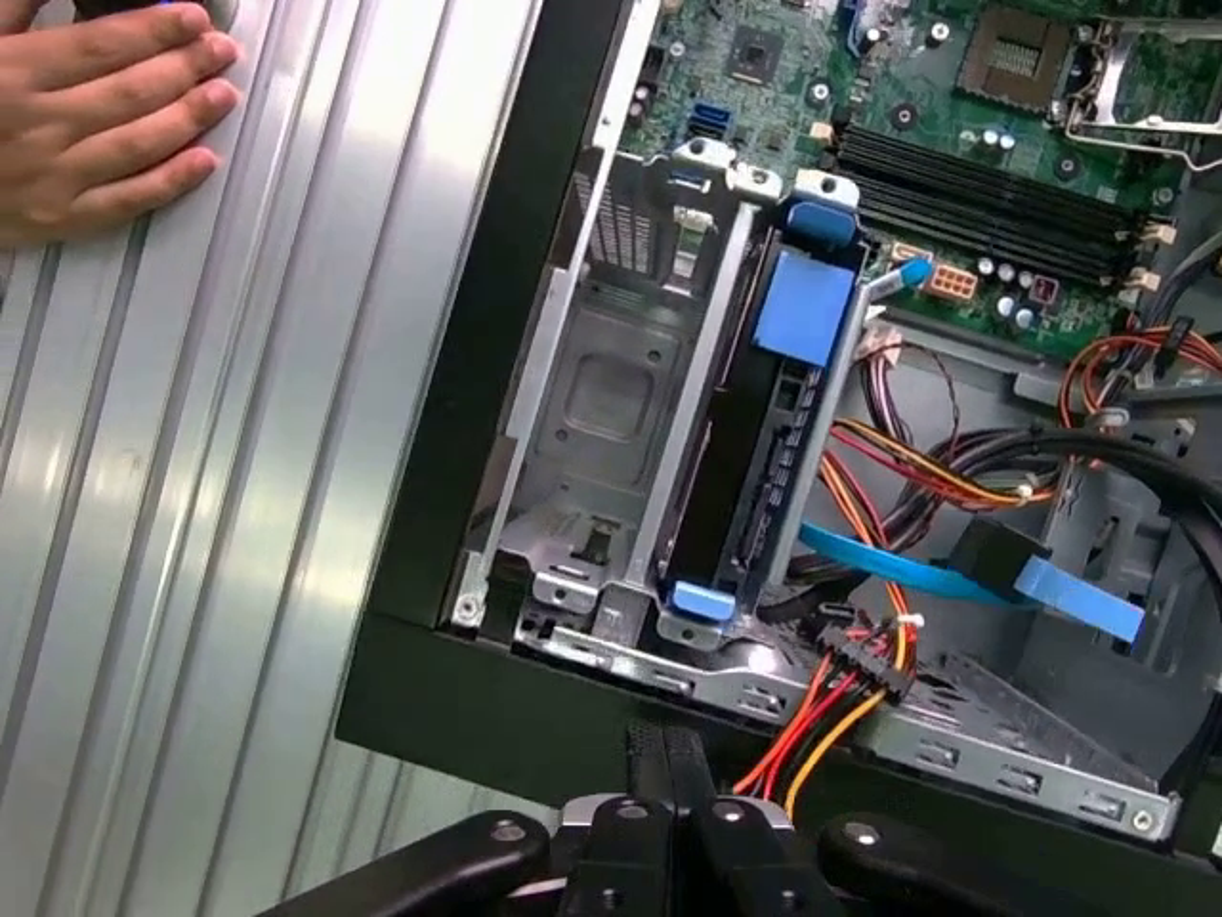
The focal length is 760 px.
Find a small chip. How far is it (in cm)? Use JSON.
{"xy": [757, 48], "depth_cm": 33.4}
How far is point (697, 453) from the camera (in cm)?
20.9
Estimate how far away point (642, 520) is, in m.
0.21
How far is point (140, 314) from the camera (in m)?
0.37
